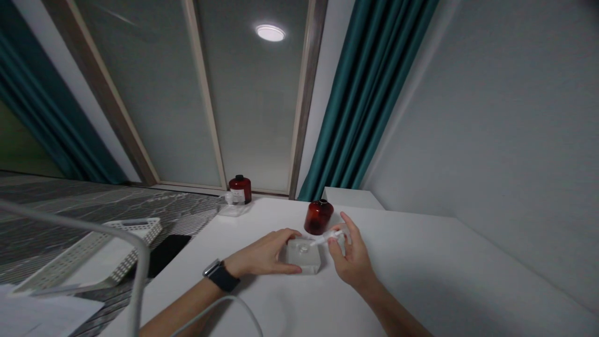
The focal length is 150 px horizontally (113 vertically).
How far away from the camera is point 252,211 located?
53.6 centimetres

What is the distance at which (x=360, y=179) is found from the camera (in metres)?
1.320

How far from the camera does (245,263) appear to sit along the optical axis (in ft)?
0.914

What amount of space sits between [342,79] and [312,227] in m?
1.066

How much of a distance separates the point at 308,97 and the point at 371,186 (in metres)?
1.131

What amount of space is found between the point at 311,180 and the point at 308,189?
0.431 ft

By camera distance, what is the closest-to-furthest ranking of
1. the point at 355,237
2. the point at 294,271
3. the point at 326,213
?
the point at 355,237, the point at 294,271, the point at 326,213

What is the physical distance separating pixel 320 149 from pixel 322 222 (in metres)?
0.865

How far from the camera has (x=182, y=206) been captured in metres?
0.791

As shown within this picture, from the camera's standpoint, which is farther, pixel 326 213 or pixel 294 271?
pixel 326 213

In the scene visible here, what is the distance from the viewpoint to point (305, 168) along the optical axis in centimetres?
137.0

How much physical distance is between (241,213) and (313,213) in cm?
26.6

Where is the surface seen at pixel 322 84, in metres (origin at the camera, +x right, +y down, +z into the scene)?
(0.162, -0.782, 0.998)

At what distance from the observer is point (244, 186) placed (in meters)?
0.532

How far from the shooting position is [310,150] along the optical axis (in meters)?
1.244

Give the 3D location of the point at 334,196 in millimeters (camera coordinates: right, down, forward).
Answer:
(291, 285, 1205)

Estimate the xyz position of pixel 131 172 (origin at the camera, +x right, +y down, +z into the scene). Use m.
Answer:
(-2.101, 0.026, 1.851)

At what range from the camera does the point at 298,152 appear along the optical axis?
52.54 inches

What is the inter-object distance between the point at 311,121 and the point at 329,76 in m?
0.377

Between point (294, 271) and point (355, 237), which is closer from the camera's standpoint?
point (355, 237)

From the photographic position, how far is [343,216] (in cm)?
26.9

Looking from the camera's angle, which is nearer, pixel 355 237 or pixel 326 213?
pixel 355 237

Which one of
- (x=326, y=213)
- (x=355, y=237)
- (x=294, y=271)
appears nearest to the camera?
(x=355, y=237)
